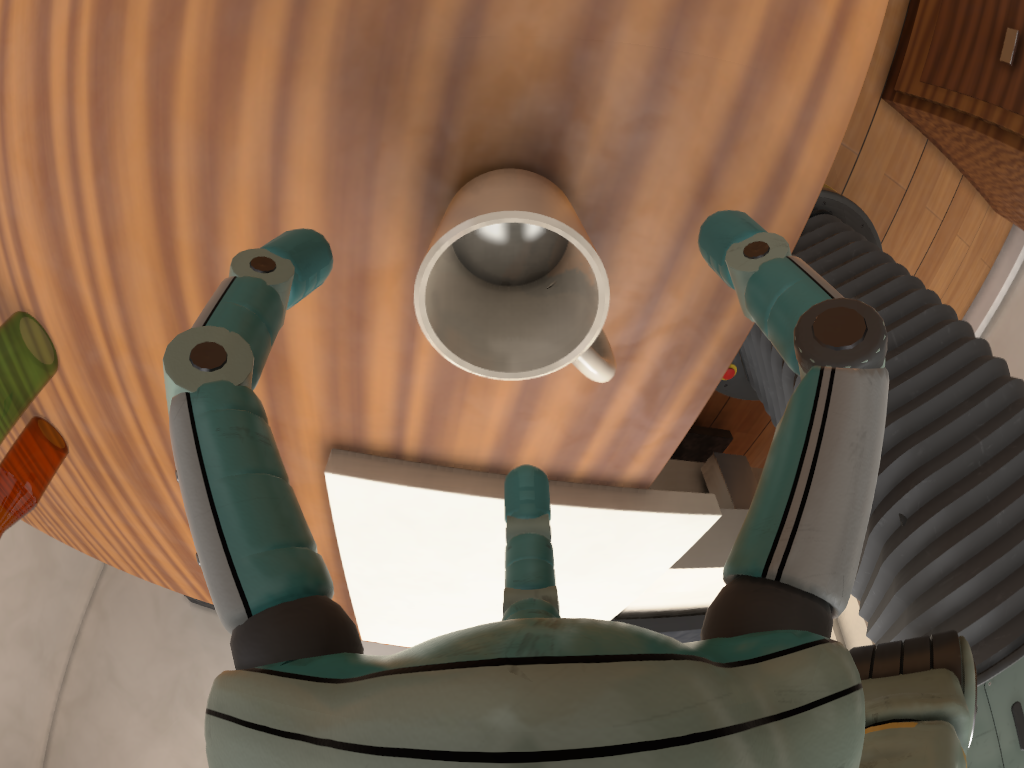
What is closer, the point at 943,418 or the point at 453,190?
the point at 453,190

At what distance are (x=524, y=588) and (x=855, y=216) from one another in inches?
38.16

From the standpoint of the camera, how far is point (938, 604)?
0.806ft

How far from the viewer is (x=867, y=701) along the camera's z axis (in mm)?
103

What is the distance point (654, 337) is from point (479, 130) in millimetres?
154

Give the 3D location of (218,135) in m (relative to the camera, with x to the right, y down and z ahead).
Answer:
(-0.150, -0.127, 0.167)

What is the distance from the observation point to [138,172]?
0.170 m

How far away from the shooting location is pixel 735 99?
0.163 metres

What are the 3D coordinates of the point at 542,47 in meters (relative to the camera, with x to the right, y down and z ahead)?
(0.013, -0.146, 0.153)

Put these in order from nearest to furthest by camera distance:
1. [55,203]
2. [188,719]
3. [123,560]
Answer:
[55,203] → [123,560] → [188,719]

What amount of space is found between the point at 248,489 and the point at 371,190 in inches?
7.17

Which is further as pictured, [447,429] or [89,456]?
[89,456]

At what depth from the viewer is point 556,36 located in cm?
15.0

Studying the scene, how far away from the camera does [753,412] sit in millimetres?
1377

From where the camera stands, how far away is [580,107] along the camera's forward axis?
0.563 ft

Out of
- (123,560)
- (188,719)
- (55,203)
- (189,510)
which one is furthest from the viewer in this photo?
(188,719)

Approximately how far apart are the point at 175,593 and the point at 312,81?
3.554 m

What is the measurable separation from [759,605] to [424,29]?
0.218 meters

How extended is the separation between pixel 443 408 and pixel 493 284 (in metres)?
0.101

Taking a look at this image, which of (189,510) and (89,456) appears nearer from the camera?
(189,510)

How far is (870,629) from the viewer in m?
0.431

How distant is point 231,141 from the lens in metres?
0.170

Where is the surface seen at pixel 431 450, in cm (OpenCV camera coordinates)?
(-5.9, 4.9, 31.9)
